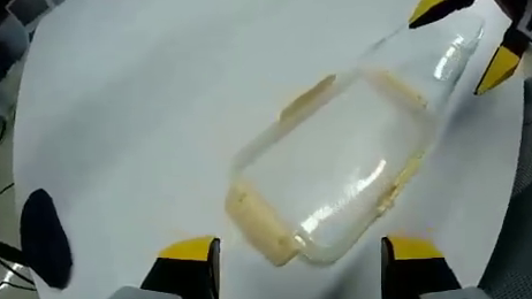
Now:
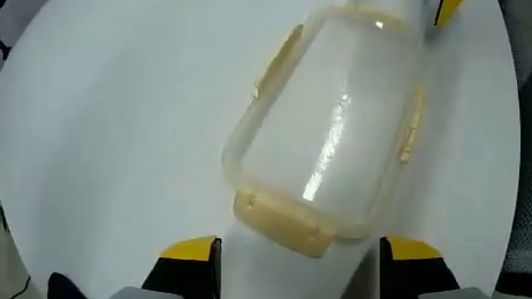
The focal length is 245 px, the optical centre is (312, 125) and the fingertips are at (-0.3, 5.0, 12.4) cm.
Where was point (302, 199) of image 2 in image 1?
[285, 215]
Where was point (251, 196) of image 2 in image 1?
[243, 194]
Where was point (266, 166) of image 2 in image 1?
[266, 179]
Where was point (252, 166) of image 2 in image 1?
[253, 177]
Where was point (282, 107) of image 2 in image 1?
[297, 137]
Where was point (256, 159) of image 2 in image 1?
[257, 172]
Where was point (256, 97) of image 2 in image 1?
[277, 121]
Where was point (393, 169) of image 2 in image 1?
[370, 216]
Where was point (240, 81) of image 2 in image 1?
[269, 105]
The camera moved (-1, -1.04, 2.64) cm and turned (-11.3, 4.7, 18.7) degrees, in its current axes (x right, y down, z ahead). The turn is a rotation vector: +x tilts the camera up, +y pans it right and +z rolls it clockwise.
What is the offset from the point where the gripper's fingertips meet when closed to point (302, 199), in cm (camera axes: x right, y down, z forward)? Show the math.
Same point in image 1: (285, 215)
Lens distortion: too large to triangulate
Estimated depth ~ 14.8 cm
Right of the camera = (x - centre x) * depth / focal length = (302 - 312) * 14.8 / 245 = -0.6 cm
Down from the camera = (y - centre y) * depth / focal length = (199 - 125) * 14.8 / 245 = 4.5 cm
From the fingertips = (right, down, depth) - fingertips = (-0.6, 4.5, 14.8) - (-0.3, 5.0, 12.4) = (-0.3, -0.5, 2.4) cm
Would closing now pinch that exact spot? no
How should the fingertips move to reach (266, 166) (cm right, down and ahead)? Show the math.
Same point in image 1: (266, 179)
Lens distortion: small
With the camera's turn undone = (266, 179) rotated by (11.3, -4.7, -18.7) degrees = (259, 146)
Shift in y = 146 - 166 = -20 px
Pixels from centre = 146 - 125 = 21 px
Depth = (focal length * move down - pixels from centre * move ahead) / shift = (245 * (-1.04) - 21 * 2.64) / (-20) = (-254.8 - 55.44) / (-20) = -310.24 / (-20) = 15.5 cm
Right of the camera = (x - centre x) * depth / focal length = (266 - 312) * 15.5 / 245 = -2.9 cm
Down from the camera = (y - centre y) * depth / focal length = (166 - 125) * 15.5 / 245 = 2.6 cm
From the fingertips = (right, down, depth) - fingertips = (-2.9, 2.6, 15.5) - (-0.3, 5.0, 12.4) = (-2.6, -2.4, 3.1) cm
Would closing now pinch that exact spot? no
